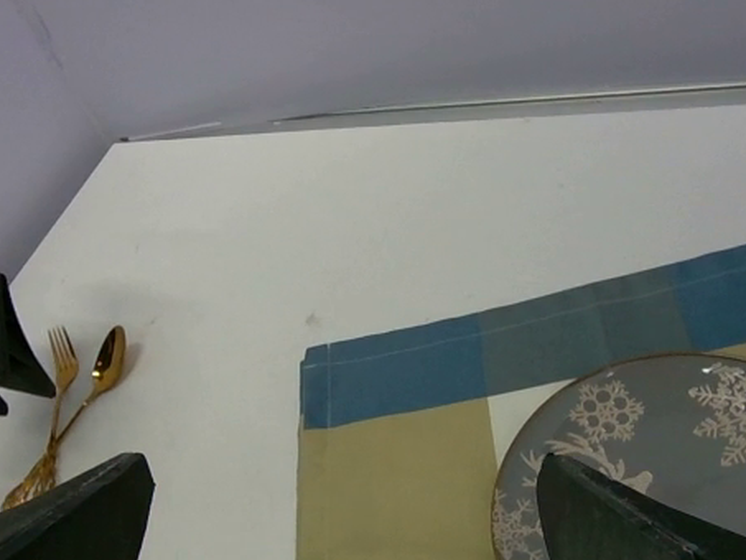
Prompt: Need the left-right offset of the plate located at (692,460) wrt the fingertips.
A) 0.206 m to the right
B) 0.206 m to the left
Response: A

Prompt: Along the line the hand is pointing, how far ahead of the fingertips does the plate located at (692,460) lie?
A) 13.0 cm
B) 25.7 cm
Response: A

